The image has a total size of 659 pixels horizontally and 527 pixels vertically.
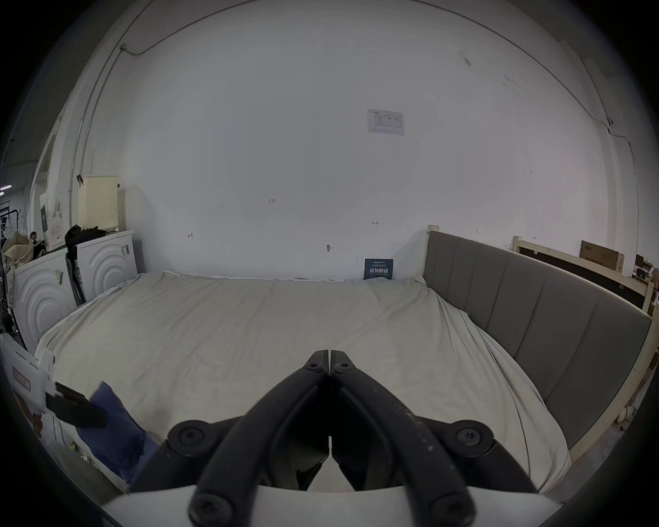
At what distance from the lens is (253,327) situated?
2.109ft

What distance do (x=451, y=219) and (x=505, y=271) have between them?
784 mm

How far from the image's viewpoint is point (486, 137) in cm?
95.2

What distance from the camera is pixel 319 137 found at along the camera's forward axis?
3.401 feet

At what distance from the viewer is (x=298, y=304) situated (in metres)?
0.842

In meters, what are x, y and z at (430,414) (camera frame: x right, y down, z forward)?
(0.213, 0.320, 0.310)

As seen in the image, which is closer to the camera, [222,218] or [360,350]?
[360,350]

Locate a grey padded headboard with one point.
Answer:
(538, 308)

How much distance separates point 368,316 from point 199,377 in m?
0.591

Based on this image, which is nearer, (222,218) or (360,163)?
(360,163)

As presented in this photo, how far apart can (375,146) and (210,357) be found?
4.189 feet

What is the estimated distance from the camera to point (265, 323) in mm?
671

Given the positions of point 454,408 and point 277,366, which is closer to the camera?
point 454,408

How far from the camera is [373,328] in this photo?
643mm

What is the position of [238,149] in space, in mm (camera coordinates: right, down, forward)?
(-580, -720, 1059)

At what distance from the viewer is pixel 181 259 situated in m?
1.254

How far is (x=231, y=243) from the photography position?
3.981 feet

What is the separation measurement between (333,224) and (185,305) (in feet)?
2.949
